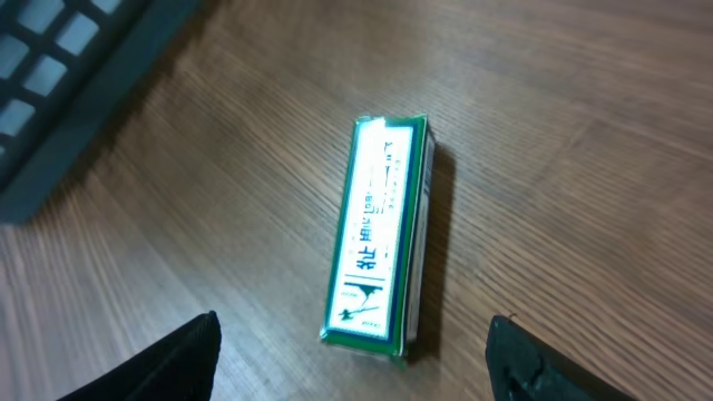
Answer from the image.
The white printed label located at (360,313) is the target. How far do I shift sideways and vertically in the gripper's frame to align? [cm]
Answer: Shift 0.3 centimeters to the right and 2.2 centimeters down.
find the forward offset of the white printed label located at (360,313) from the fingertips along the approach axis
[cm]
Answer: 3.1 centimeters or so.
